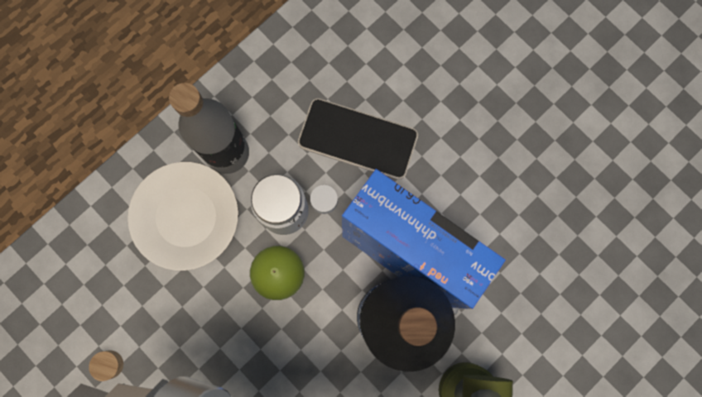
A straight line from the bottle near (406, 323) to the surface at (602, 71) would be 21.7 inches long.
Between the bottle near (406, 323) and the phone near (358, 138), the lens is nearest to the bottle.
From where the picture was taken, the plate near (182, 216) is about 32.6 inches away.
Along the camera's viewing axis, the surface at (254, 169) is 33.2 inches out.
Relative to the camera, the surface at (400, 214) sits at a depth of 24.6 inches.
